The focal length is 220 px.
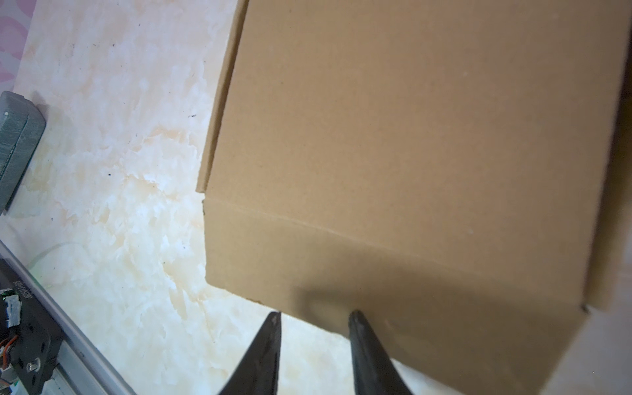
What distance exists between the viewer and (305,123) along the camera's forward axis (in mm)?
96

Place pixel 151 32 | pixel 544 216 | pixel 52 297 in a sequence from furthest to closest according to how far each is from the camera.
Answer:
pixel 52 297, pixel 151 32, pixel 544 216

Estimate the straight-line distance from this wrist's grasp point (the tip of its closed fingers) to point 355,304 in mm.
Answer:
20

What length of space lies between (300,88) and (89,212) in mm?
292

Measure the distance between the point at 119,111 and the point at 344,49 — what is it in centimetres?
27.2

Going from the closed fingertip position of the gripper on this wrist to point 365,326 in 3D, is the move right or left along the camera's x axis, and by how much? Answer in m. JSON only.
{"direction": "right", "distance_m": 0.020}

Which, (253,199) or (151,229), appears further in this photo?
(151,229)

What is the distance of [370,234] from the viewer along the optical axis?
8.4 centimetres

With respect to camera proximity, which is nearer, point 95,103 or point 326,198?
point 326,198

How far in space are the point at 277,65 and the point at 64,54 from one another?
1.318 ft

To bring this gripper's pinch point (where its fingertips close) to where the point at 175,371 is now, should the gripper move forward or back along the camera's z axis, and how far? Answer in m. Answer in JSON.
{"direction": "forward", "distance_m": 0.085}

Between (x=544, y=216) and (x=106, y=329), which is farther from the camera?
(x=106, y=329)

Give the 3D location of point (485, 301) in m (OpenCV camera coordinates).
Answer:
(0.057, 0.032, 0.073)

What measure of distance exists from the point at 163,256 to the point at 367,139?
20.2 cm

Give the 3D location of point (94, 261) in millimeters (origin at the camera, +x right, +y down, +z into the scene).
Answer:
(-234, 63, 235)

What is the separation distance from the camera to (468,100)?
0.252 feet

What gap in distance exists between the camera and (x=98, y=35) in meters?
0.273

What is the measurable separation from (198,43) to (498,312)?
271 mm

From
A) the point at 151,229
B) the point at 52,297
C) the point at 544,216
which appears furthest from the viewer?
the point at 52,297

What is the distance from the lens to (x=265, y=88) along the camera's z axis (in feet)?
0.341

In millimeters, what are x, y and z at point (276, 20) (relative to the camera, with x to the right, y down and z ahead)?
(-18, -79, 104)

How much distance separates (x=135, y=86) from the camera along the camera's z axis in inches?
9.24

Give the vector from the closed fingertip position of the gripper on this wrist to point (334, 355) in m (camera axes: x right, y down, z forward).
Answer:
(0.013, 0.038, 0.039)

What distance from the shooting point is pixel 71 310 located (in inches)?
9.56

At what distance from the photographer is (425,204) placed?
79 mm

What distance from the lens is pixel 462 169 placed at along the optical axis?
0.076m

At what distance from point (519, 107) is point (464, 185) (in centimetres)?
2.9
